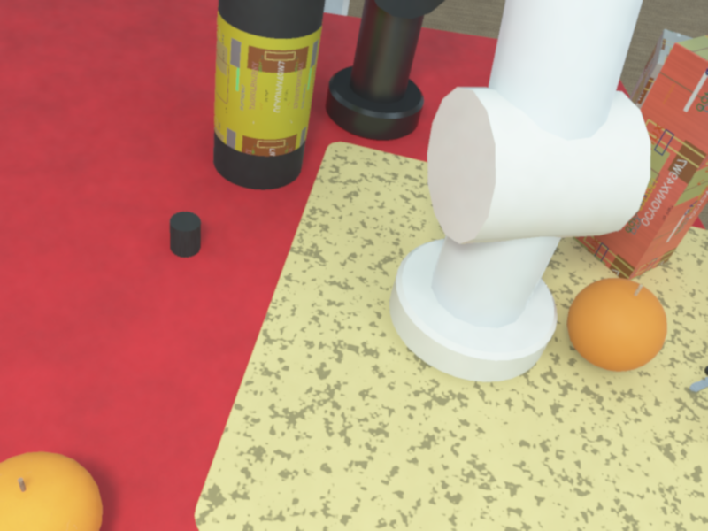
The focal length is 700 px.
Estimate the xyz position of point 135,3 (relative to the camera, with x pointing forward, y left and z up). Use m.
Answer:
(0.886, 0.278, 0.333)

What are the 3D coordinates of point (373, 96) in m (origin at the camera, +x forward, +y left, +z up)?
(0.740, -0.020, 0.179)

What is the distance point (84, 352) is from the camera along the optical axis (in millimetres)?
500

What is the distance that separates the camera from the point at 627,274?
647 millimetres

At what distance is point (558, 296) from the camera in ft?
2.050

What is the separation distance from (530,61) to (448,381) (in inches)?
9.70

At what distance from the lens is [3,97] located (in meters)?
0.699

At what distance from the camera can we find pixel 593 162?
0.430m

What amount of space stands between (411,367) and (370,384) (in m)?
0.038

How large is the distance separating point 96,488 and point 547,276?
42.5 centimetres

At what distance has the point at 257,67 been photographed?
57.3 cm

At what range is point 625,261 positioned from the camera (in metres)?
0.645

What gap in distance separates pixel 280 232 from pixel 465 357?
20.9cm

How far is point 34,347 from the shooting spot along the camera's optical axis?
1.626 ft

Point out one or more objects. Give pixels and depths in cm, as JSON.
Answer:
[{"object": "cap", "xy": [185, 234], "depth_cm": 56.5}]

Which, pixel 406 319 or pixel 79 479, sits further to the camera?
pixel 406 319

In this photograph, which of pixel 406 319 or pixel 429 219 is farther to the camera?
pixel 429 219

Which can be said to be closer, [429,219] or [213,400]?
[213,400]
